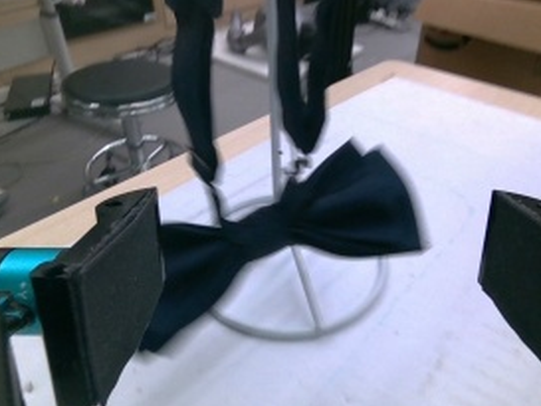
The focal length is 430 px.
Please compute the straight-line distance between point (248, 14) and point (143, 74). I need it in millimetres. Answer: About 2161 millimetres.
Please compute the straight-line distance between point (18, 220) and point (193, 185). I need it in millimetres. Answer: About 1241 millimetres.
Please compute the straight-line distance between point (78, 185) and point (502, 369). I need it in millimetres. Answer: About 1532 millimetres.
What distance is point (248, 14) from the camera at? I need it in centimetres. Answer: About 309.0 centimetres.
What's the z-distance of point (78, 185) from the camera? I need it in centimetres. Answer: About 152.8 centimetres.
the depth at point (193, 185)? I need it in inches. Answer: About 14.8 inches.
